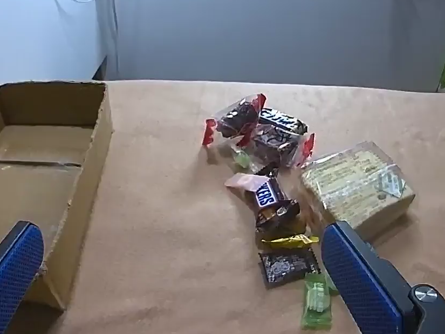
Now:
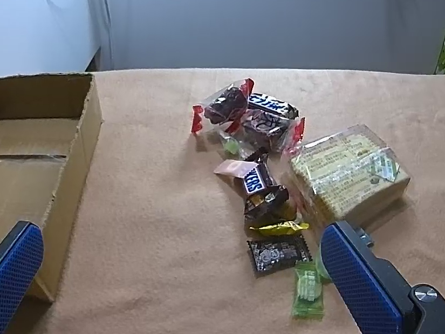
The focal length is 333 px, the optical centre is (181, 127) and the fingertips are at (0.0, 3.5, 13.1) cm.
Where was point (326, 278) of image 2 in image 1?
[334, 289]
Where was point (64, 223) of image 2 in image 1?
[76, 231]
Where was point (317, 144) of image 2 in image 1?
[327, 160]
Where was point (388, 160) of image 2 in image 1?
[394, 177]
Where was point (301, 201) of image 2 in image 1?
[310, 215]
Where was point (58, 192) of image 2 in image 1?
[73, 201]
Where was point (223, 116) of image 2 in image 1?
[235, 130]
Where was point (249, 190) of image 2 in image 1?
[261, 204]
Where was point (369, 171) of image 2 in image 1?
[377, 187]
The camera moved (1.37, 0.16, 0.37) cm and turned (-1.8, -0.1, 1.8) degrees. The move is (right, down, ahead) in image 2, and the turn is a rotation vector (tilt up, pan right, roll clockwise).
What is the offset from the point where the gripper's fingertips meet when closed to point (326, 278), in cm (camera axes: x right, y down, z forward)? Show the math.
Match in image 1: (334, 289)
Lens distortion: too large to triangulate
Estimated depth ≈ 22.7 cm
Right of the camera ≈ 11.6 cm
Down from the camera ≈ 12.0 cm
Offset = (right, down, depth) - fingertips = (11.6, 12.0, 22.7) - (0.0, 3.5, 13.1) = (11.6, 8.5, 9.6) cm
Between the fingers? no
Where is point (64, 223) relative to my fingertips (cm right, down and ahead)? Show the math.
Match in image 1: (76, 231)
Lens distortion: too large to triangulate
Estimated depth ≈ 26.1 cm
Right of the camera ≈ -9.9 cm
Down from the camera ≈ 8.1 cm
Offset = (right, down, depth) - fingertips = (-9.9, 8.1, 26.1) - (0.0, 3.5, 13.1) = (-9.9, 4.6, 13.0) cm
Between the fingers? no
